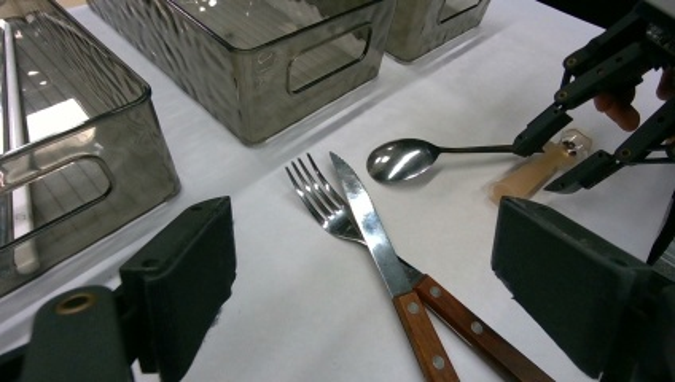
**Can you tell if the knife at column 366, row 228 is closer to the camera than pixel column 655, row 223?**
Yes

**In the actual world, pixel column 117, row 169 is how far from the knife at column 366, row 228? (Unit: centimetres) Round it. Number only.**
14

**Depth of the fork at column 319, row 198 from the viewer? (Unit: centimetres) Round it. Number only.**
23

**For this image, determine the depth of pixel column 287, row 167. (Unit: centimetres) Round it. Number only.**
22

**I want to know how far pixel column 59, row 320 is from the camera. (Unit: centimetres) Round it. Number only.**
6

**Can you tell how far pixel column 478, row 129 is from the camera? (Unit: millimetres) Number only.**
291

